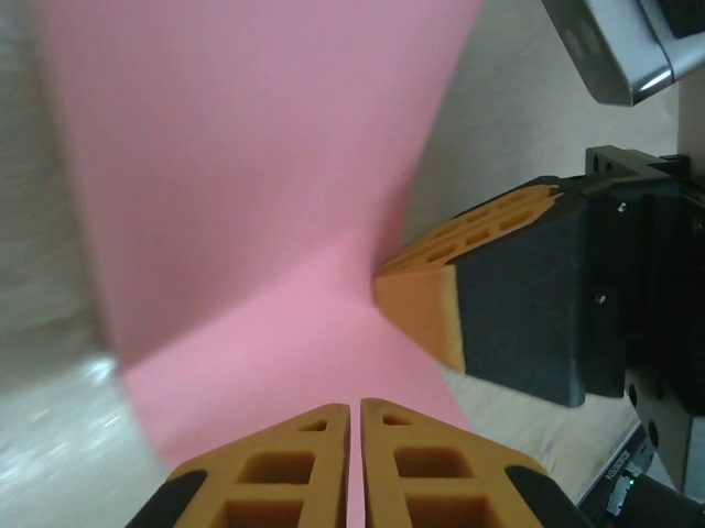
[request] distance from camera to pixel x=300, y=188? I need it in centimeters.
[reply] 12.5 cm
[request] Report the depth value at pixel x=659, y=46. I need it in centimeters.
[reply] 9.8 cm
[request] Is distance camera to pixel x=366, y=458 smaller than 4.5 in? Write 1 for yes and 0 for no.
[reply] 1
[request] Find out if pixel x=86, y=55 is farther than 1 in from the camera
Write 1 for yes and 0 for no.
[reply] 1
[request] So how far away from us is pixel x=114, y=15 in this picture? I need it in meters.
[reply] 0.088 m
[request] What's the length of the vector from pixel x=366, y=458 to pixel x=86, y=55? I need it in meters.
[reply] 0.094 m
